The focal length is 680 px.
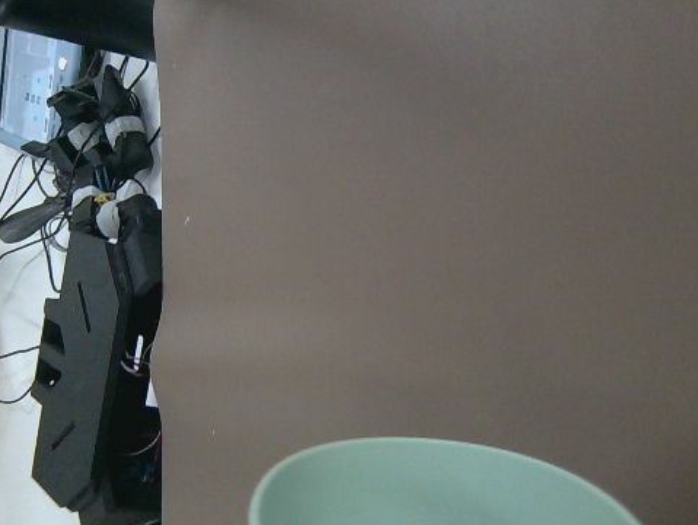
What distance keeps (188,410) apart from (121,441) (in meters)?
0.094

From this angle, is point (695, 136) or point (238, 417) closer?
point (695, 136)

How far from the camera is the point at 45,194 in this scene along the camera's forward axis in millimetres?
864

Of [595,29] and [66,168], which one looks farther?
[66,168]

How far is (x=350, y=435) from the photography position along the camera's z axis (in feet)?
1.424

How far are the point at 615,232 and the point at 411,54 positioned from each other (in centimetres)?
16.4

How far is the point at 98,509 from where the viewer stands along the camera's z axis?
588 mm

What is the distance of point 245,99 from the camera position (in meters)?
0.506

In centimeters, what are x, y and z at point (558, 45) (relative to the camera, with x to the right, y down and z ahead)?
(10.6, -10.9, 34.5)

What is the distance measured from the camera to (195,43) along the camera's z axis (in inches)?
21.50

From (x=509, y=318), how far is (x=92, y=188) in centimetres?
52.9

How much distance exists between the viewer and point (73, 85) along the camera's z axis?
2.546 ft

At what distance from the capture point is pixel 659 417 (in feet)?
1.012

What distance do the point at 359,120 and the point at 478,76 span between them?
0.087 meters

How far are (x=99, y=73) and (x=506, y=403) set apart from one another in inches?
26.40

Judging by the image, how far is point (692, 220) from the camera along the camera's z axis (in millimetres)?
301

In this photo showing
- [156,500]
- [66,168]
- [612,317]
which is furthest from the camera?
[66,168]

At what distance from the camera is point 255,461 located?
0.494 metres

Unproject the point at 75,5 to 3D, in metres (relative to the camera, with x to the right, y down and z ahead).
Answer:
(-0.252, -0.237, 0.646)

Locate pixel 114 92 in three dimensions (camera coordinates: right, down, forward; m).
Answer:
(-0.260, -0.188, 0.772)

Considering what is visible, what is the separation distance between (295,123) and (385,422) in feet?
0.692

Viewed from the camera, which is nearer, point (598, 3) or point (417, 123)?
point (598, 3)

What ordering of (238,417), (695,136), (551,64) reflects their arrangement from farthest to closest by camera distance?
1. (238,417)
2. (551,64)
3. (695,136)
